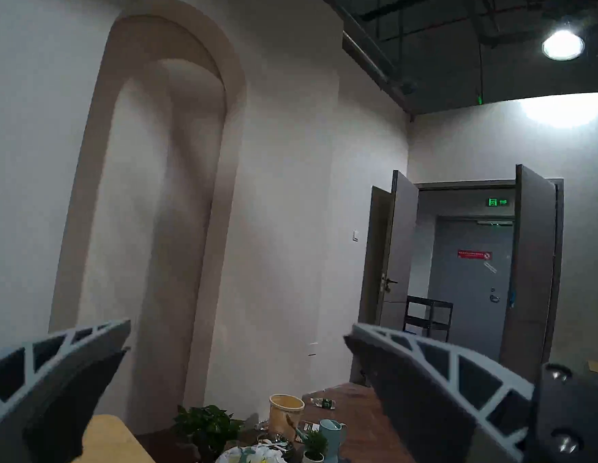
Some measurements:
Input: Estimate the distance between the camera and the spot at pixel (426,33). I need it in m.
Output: 4.70 m.
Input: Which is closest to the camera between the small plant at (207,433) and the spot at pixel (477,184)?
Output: The small plant at (207,433).
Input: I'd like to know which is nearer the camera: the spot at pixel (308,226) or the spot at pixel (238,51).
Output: The spot at pixel (238,51).
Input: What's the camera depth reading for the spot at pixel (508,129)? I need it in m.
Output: 3.65 m.
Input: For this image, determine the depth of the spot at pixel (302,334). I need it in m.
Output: 2.24 m.
